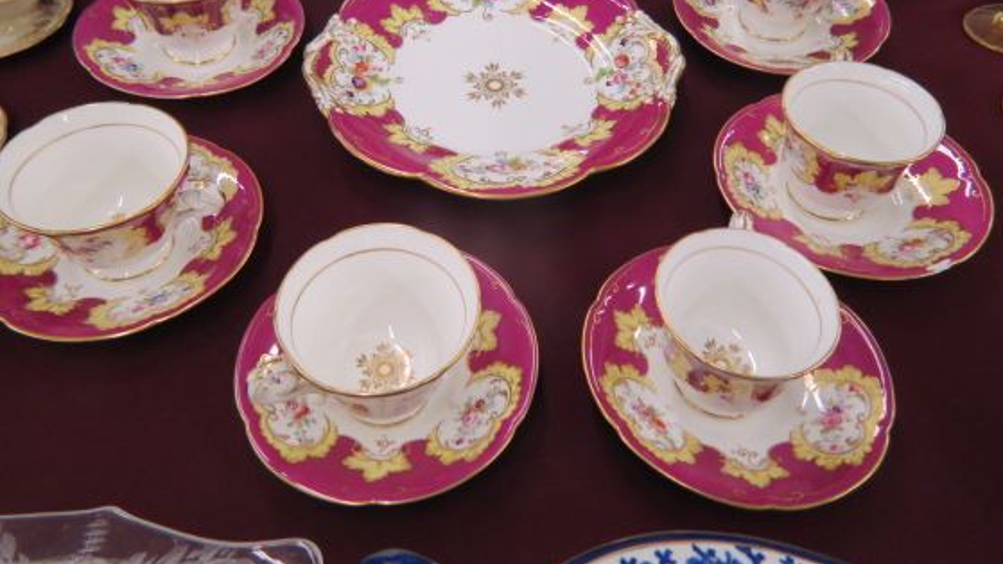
Question: What distance is the floral painted saucer at (492,76) from the camera at, in inches?
Answer: 29.4

